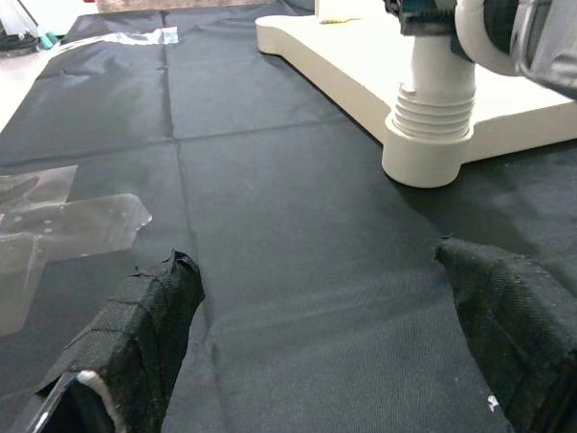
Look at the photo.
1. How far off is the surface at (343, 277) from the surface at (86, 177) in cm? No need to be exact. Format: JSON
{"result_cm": 20}
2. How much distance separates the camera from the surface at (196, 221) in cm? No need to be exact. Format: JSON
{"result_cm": 24}
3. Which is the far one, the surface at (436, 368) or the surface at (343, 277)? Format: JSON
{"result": "surface at (343, 277)"}
